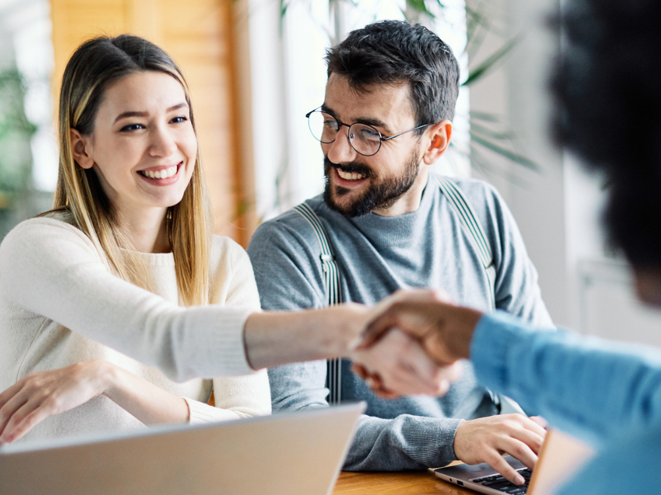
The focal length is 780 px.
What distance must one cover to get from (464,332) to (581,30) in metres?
0.33

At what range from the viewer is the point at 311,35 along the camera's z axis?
15.1 feet

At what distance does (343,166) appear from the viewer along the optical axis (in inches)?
68.5

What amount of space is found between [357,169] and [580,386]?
1.15 metres

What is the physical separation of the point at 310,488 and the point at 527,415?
0.96 meters

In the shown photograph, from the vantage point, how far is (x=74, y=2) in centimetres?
435

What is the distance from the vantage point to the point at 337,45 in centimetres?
182

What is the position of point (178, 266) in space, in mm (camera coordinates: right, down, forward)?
(-280, 36, 1445)

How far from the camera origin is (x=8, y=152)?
4.57 metres

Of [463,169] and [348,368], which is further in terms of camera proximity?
[463,169]

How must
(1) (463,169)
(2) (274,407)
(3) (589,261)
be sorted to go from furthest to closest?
(1) (463,169) → (3) (589,261) → (2) (274,407)

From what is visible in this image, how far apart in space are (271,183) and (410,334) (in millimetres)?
4047

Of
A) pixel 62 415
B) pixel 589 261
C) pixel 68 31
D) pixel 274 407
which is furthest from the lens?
pixel 68 31

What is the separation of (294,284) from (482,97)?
1271mm

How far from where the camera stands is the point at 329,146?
1748 mm

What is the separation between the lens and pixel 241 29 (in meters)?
4.80

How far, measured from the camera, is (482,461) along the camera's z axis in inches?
48.0

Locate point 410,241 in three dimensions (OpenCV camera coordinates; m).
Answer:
(0.18, -0.01, 1.75)

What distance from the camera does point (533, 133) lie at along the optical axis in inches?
94.4

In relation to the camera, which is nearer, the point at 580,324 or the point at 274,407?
the point at 274,407

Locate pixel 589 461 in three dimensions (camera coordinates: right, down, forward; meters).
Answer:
(0.17, 0.14, 0.52)

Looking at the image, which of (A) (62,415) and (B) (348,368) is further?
(B) (348,368)

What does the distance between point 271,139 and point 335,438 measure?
414 cm
